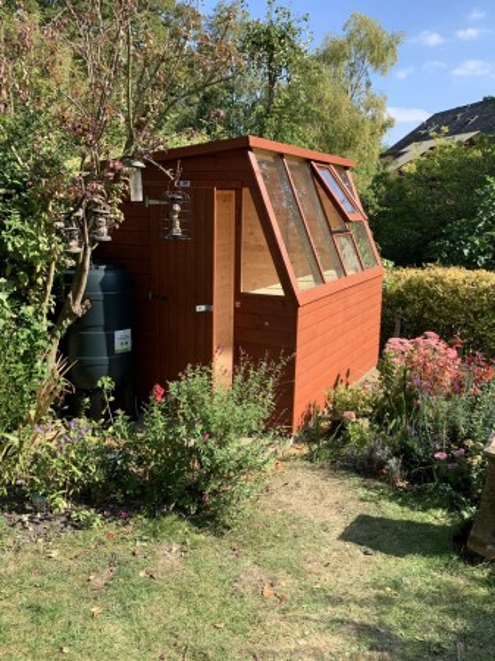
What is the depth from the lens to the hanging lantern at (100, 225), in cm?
454.7
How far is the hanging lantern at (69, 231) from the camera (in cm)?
459.4
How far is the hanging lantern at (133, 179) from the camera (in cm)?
474.6
